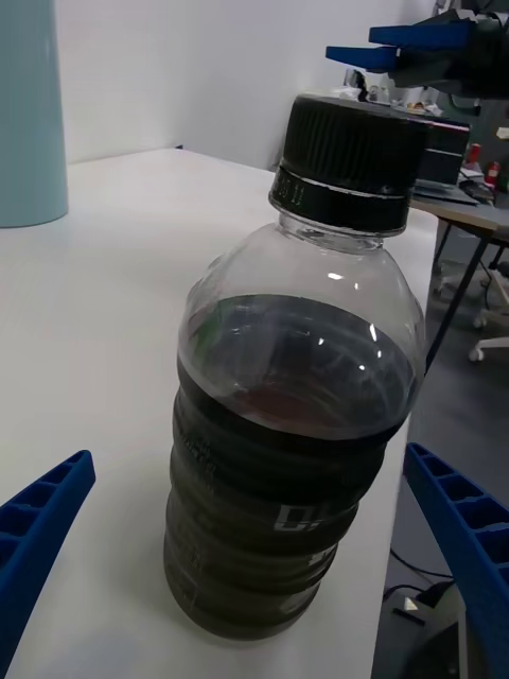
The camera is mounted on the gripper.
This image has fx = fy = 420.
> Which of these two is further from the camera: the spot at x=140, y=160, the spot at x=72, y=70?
Looking at the spot at x=140, y=160 and the spot at x=72, y=70, the one further back is the spot at x=140, y=160.
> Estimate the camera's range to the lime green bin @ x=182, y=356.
This photo doesn't show any lime green bin.
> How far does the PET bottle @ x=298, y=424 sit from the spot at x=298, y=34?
The 3D distance between the spot at x=298, y=34 and the PET bottle @ x=298, y=424 comes to 156.0 cm.
